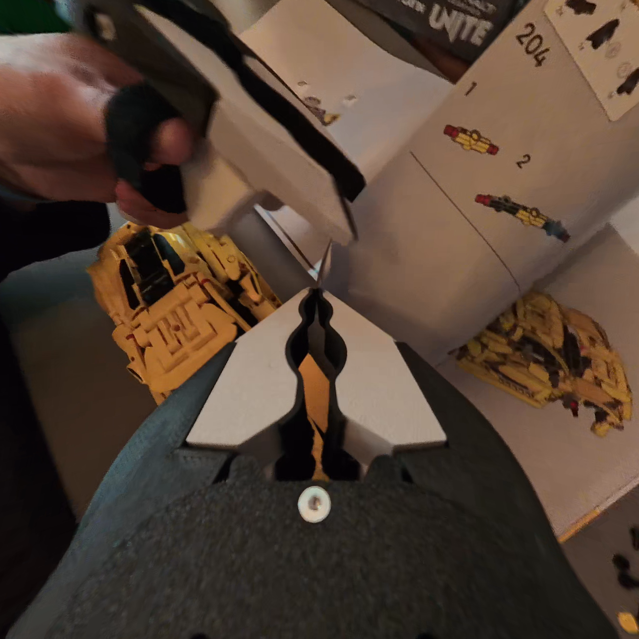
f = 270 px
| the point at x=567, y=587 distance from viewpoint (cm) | 4.3 |
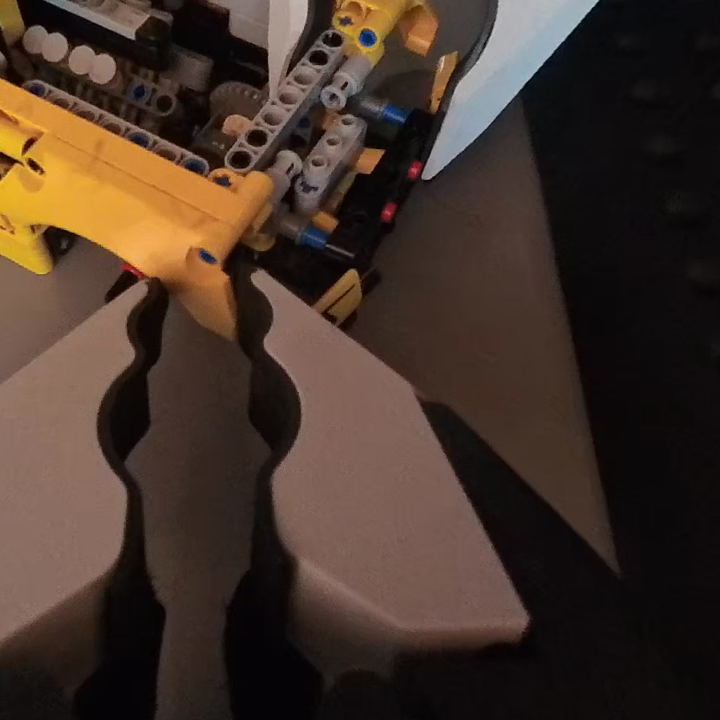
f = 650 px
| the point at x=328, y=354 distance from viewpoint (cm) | 10.8 |
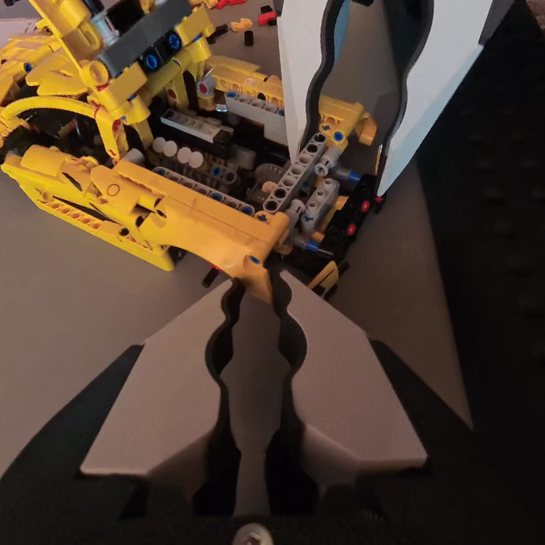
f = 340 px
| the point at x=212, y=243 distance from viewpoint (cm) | 14.4 |
